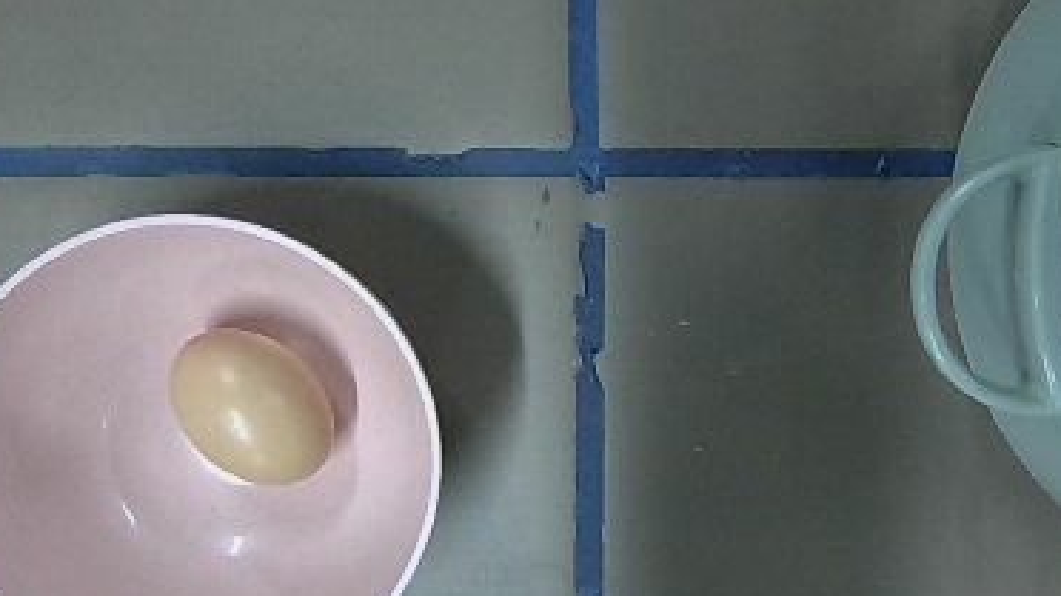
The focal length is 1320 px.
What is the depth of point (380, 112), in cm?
45.7
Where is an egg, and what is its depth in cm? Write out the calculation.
Pixel: (249, 406)
Endpoints: (187, 342), (314, 469)
Size in pixels = sqrt((314 - 187)**2 + (469 - 342)**2) = 180 px
Actual size ~ 5.8 cm
Depth = focal length * actual size / size in pixels = 1320 * 5.8 / 180 = 42.5 cm
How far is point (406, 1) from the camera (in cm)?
45.4
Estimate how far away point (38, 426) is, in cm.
42.7
